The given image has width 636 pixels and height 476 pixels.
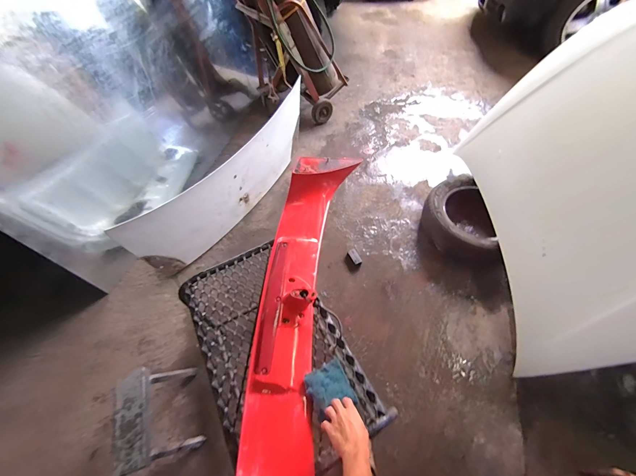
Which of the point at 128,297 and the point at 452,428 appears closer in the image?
the point at 452,428

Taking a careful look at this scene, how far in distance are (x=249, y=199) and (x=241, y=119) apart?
1.202 m

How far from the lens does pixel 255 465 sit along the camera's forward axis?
24.88 inches

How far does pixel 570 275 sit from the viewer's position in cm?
118.8

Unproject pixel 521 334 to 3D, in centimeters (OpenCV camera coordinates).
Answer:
(96.9, 46.2, 132.6)

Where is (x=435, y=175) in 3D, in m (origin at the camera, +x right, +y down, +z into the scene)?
(0.880, -0.472, 2.090)

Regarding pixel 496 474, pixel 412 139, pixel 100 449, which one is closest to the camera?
pixel 496 474

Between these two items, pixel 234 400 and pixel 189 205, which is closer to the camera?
pixel 234 400

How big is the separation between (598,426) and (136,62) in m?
2.861

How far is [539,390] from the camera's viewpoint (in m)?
1.237

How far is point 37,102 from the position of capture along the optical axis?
1202 millimetres

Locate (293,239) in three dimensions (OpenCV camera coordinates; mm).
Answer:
(-89, 7, 1012)

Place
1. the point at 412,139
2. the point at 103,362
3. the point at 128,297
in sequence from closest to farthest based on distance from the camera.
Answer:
the point at 103,362
the point at 128,297
the point at 412,139

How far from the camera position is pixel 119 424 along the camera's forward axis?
1.005 m

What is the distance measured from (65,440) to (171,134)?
2241 millimetres

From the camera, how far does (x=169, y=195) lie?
210.6 centimetres

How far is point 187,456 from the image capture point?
1.197m

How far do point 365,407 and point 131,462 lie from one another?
0.835 m

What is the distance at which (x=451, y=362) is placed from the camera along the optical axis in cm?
130.3

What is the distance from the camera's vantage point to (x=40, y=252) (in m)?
1.255

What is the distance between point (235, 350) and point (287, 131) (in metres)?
1.446

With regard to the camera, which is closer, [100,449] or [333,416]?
[333,416]

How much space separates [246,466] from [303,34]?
233.9cm
